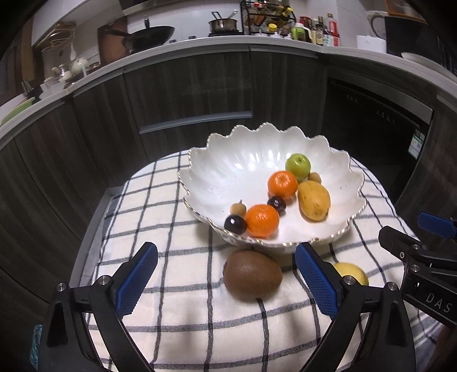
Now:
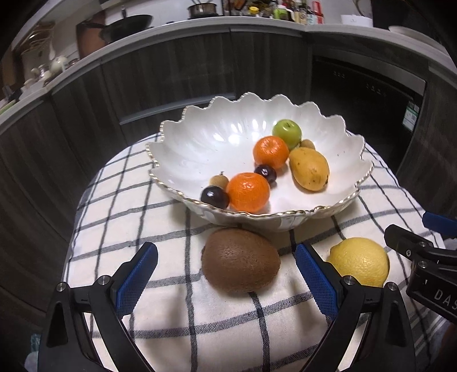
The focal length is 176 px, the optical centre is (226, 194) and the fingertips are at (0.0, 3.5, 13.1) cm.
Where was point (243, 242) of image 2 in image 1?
[256, 261]
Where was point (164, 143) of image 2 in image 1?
[192, 170]
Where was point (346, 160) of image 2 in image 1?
[346, 194]
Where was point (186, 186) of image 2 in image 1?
[211, 211]
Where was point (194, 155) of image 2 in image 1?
[217, 181]
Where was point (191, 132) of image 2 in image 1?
[215, 159]
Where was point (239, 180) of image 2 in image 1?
[256, 211]
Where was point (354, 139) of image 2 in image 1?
[355, 175]
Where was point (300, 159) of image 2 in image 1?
[307, 194]
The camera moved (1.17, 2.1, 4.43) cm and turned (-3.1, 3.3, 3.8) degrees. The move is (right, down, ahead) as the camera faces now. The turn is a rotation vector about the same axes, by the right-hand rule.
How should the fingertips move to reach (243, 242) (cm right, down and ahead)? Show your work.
Match in image 1: (256, 261)
Lens distortion: small
Without the rotation = (256, 261) rotated by (3.1, -3.3, -3.8) degrees = (249, 248)
Parallax in x = 249 - 243 = 6 px, too small to triangulate
Depth ≈ 12.4 cm
Right of the camera = (x - centre x) * depth / focal length = (243 - 226) * 12.4 / 176 = 1.2 cm
Down from the camera = (y - centre y) * depth / focal length = (242 - 194) * 12.4 / 176 = 3.4 cm
From the fingertips = (right, down, depth) - fingertips = (1.2, 3.4, 12.4) - (0.0, 3.5, 13.1) = (1.2, -0.1, -0.7) cm
Is that point where the fingertips would close? yes
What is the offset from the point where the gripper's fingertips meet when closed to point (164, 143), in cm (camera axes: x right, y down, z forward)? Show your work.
Match in image 1: (192, 170)
Lens distortion: too large to triangulate
Depth ≈ 22.5 cm
Right of the camera ≈ -8.5 cm
Down from the camera ≈ -7.0 cm
From the fingertips = (right, down, depth) - fingertips = (-8.5, -7.0, 22.5) - (0.0, 3.5, 13.1) = (-8.5, -10.5, 9.4) cm
Is that point where the fingertips would close? no
